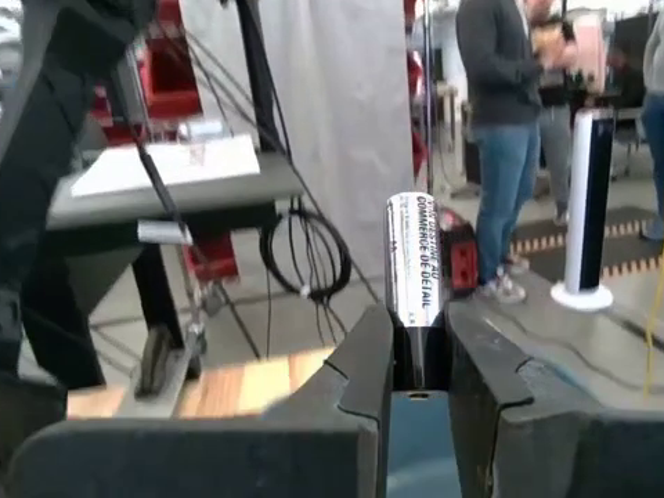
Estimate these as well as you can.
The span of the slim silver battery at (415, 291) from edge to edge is 13 mm.
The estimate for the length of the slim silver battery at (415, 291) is 50 mm.
